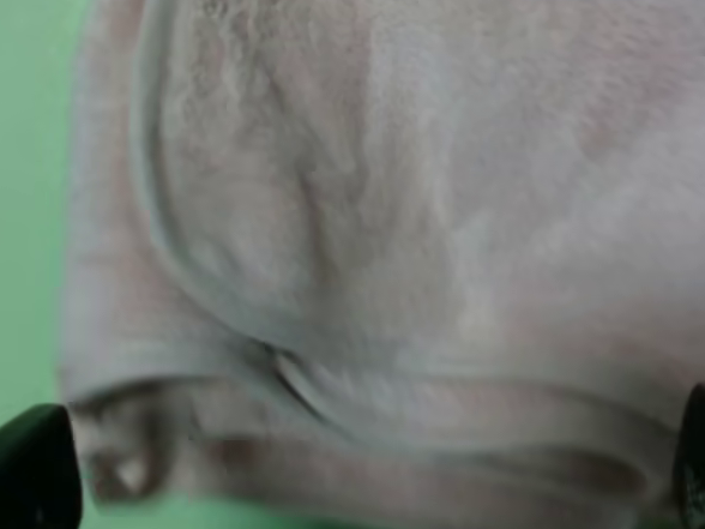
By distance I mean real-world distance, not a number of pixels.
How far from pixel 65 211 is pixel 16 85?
0.04 m

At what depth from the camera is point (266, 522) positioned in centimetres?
22.0

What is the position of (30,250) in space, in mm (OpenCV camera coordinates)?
(-94, -4, 214)

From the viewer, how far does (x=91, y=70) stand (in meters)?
0.21

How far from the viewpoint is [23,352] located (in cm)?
21.6

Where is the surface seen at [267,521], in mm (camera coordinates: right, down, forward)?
(-25, 77, 220)

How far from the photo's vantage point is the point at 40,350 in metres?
0.22

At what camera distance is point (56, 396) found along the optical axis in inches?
8.43

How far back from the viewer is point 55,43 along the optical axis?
0.21m

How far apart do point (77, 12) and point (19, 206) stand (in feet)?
0.19

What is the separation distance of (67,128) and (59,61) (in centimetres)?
1.9

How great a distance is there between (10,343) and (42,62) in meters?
0.08

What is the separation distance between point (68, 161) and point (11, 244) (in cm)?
3.0

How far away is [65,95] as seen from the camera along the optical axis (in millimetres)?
211

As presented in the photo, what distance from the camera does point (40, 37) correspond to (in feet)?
0.69

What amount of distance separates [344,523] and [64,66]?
156mm

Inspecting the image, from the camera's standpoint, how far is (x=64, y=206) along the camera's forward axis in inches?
8.39

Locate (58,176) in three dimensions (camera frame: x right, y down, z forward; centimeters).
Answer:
(-8.6, -2.6, 21.3)
